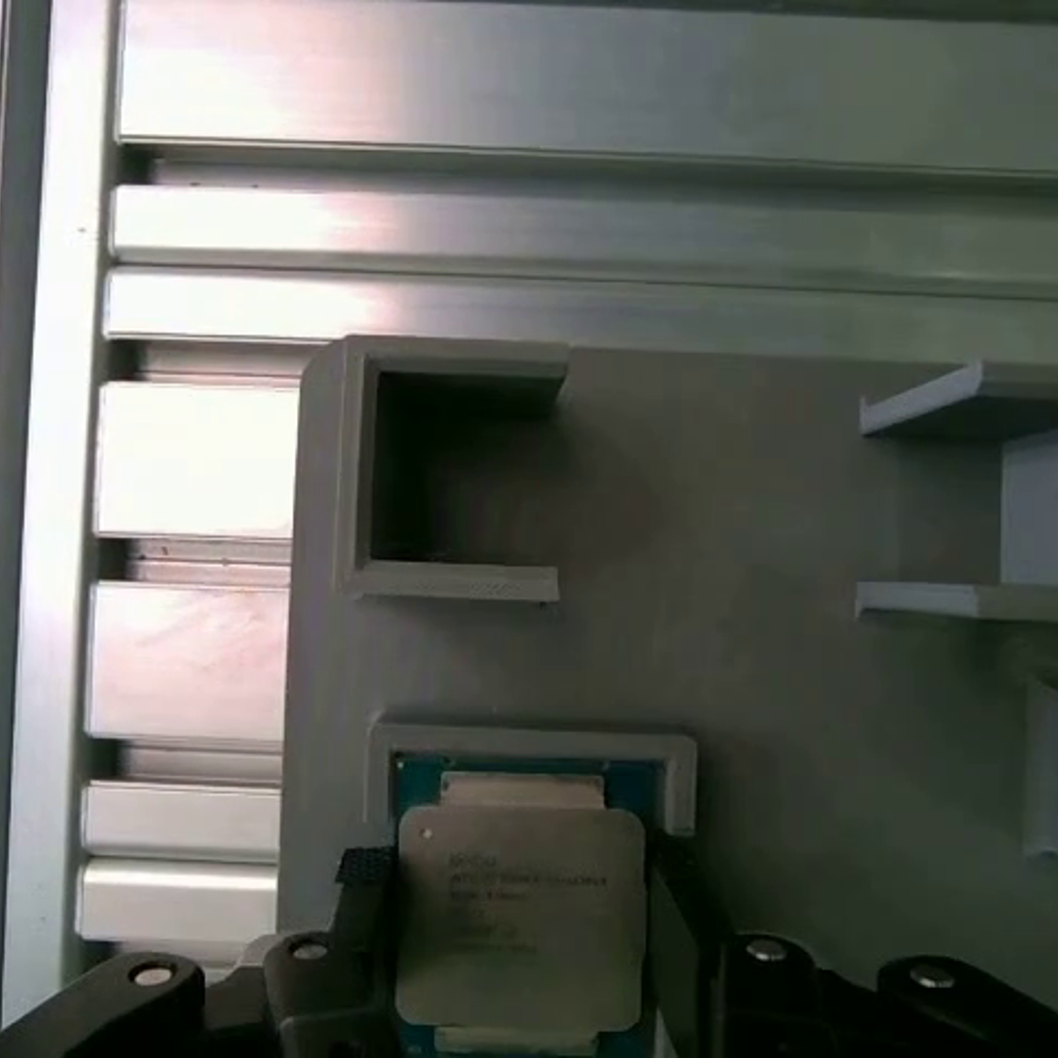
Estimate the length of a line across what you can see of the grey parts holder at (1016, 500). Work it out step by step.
True size ≈ 3.7 cm
Endpoints: (1015, 619), (1019, 366)
Size in the image = √((1019 − 1015)² + (619 − 366)²) = 253 px
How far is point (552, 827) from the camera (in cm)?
15.1
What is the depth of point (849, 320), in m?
0.175
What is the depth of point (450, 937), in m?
0.148
